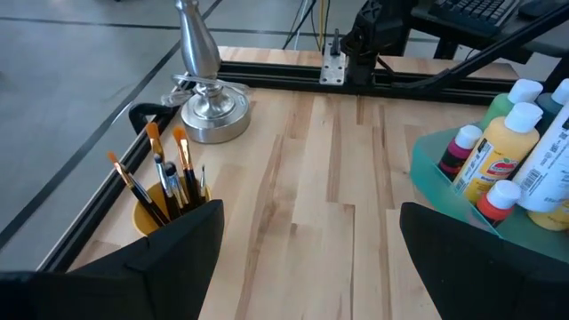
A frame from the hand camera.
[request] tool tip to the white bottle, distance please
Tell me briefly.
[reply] Straight-line range from the fingertips to the white bottle: 35.2cm.
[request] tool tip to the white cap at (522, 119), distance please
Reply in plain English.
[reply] Straight-line range from the fingertips to the white cap at (522, 119): 32.1cm.
